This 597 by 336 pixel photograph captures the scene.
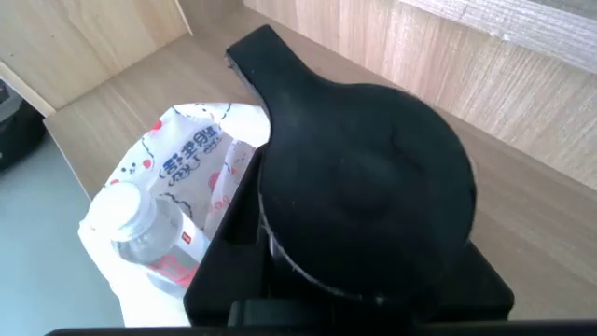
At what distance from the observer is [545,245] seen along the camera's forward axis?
35.9cm

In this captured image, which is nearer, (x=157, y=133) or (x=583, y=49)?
(x=583, y=49)

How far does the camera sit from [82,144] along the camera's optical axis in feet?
1.720

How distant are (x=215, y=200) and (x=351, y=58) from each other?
0.356 metres

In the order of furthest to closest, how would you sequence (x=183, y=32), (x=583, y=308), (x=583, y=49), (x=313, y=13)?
(x=183, y=32) > (x=313, y=13) > (x=583, y=308) > (x=583, y=49)

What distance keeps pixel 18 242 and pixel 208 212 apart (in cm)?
141.9

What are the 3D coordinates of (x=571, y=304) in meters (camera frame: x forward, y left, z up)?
(0.322, -0.291, -0.148)

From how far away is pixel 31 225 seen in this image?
133.5cm

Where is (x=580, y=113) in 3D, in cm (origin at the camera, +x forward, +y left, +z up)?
(33.9, -31.7, 5.9)

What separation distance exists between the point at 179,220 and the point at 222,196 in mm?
165

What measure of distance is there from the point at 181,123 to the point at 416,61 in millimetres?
359

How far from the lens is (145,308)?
29.8 cm

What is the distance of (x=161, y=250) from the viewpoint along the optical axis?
24.0 centimetres

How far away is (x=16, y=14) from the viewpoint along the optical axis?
0.473 meters

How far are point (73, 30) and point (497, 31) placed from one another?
63.9cm

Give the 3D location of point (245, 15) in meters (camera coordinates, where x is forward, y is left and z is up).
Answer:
(0.709, 0.123, 0.353)

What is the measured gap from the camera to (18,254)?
125.2cm

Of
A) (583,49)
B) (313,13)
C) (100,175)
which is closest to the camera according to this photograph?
(583,49)

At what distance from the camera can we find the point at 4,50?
0.488 meters

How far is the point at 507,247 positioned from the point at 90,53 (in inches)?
29.16

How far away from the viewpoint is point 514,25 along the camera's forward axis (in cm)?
19.0

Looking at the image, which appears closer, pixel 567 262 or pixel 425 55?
pixel 567 262

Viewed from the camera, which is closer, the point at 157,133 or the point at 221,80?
the point at 157,133
